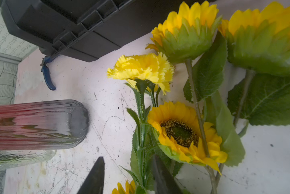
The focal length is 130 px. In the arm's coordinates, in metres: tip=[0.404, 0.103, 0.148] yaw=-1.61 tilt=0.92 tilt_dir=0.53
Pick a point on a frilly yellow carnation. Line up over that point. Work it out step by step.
Frilly yellow carnation: pixel (142, 70)
Where the gripper would land: (163, 149)
Gap right in the image ≈ 0.002 m
Gap up in the image ≈ 0.072 m
Image right, in the arm's axes = (cos(yaw), sin(yaw)) = (cos(-1.61), sin(-1.61)) = (-0.039, -0.999)
Image up, in the arm's axes = (-sin(yaw), cos(yaw)) = (0.999, -0.039)
Move = gap right × image right + gap up × image up = 0.002 × (-0.039, -0.999) + 0.072 × (0.999, -0.039) = (0.072, -0.005) m
New position = tip + move = (0.404, 0.103) + (0.072, -0.005) = (0.476, 0.098) m
Length of the move = √(0.072² + (-0.005)²) = 0.072 m
Lined up before the move (within 0.02 m)? 0.072 ≥ 0.02, so no
